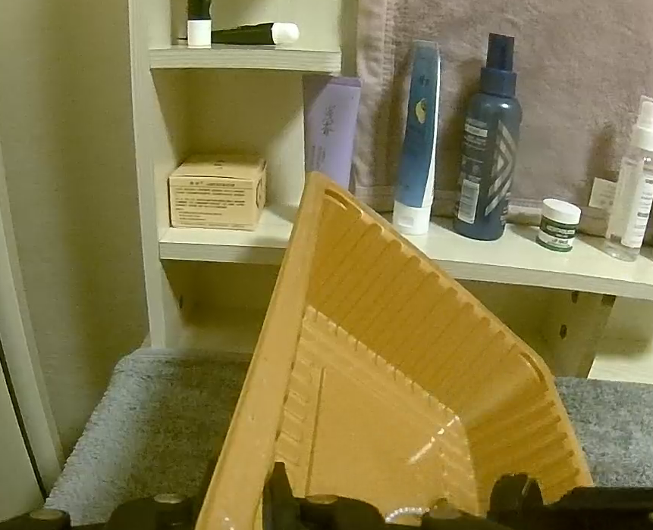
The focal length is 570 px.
Q1. Which one is closer to the lens, the orange plastic tray at <386, 341> or the spot at pixel <400, 98>, in this image?
A1. The nearer one is the orange plastic tray at <386, 341>.

Q2. What is the depth value of the mauve towel at <568, 8>?
A2. I'd estimate 15.0 in.

Q3. What's the spatial distance between the mauve towel at <568, 8> and the small tan box at <217, 201>?
A3. About 12.3 in, straight-line.

Q4. Is the small tan box at <217, 201> less than 8.8 in out from the lens?
A4. No

Q5. For this image, is the camera closer to the spot at pixel <335, 358> or not, when compared with the spot at pixel <33, 185>?
A5. Yes

Q6. distance camera the spot at pixel <23, 131>
A6. 17.3 in.

Q7. Please compute the straight-line distance between the spot at pixel <23, 131> and the orange plastic tray at <386, 341>.
A7. About 14.0 in, straight-line.

Q8. How far off is the spot at pixel <64, 187> from whoever took this picture?
A8. 18.2 in.

